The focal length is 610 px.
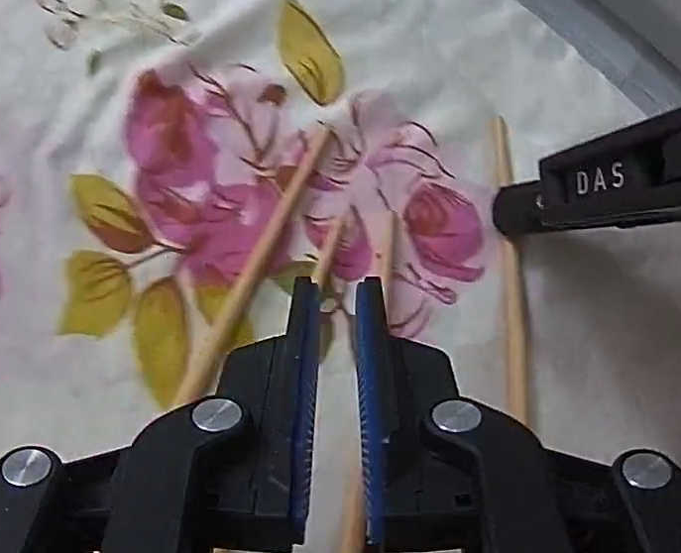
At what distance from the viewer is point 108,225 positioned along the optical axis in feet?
0.683

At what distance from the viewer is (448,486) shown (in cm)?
7.7

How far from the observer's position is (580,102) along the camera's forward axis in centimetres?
25.6

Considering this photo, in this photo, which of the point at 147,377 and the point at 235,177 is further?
the point at 235,177

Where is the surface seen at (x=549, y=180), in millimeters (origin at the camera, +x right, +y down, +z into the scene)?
(51, -22, 142)

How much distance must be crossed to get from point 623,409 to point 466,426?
0.176 m

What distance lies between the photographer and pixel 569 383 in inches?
8.83

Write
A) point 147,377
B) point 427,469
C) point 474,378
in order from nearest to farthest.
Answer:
1. point 427,469
2. point 147,377
3. point 474,378

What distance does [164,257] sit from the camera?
8.26 inches

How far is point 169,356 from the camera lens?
202 millimetres

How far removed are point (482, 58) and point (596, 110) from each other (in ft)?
0.195

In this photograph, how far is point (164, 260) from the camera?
20.9 centimetres

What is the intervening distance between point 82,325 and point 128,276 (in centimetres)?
2.4

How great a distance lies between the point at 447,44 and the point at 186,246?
142 mm

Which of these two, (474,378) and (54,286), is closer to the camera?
(54,286)

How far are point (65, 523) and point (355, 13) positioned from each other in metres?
0.234

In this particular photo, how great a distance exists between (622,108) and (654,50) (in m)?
0.566

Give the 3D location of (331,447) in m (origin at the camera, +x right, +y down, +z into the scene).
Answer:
(-0.003, 0.059, 0.205)

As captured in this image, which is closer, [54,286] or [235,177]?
[54,286]

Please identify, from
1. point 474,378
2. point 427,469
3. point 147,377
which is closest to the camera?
point 427,469

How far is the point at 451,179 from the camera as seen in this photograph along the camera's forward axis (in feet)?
0.775

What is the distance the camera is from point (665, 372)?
0.231 metres

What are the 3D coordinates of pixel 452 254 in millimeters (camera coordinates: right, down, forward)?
(42, -8, 229)
